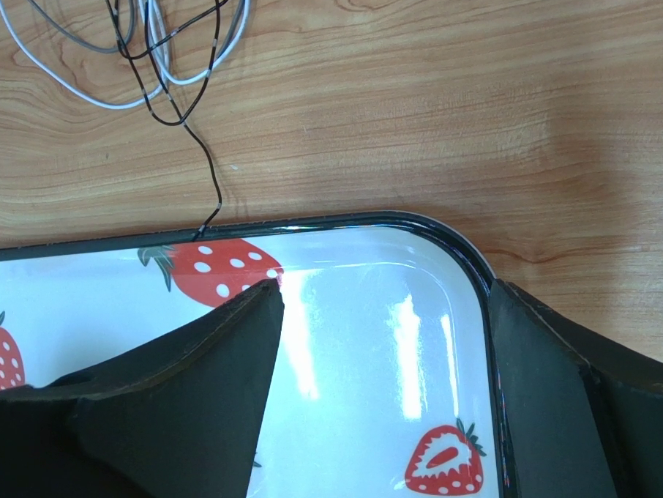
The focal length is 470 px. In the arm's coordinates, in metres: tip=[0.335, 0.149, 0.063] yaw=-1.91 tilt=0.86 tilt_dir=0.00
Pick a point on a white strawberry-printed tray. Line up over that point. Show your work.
White strawberry-printed tray: pixel (377, 437)
Spot straight below the gripper: (421, 275)
Offset right in the picture ≈ -0.022 m
Offset up in the picture ≈ -0.075 m
Picture right, in the arm's axes = (cos(yaw), sin(yaw)) = (cos(-1.91), sin(-1.91)) = (-0.333, -0.943)
Picture up, in the arm's axes = (-sin(yaw), cos(yaw)) = (0.943, -0.333)
Move = offset right × picture right + offset up × picture up = -0.022 × (-0.333, -0.943) + (-0.075) × (0.943, -0.333) = (-0.063, 0.046) m
Target = tip + move = (0.335, 0.149) + (-0.063, 0.046) = (0.272, 0.195) m
Length of the move = √((-0.063)² + 0.046²) = 0.078 m
Lined up to begin with (within 0.02 m)? 0.078 ≥ 0.02, so no
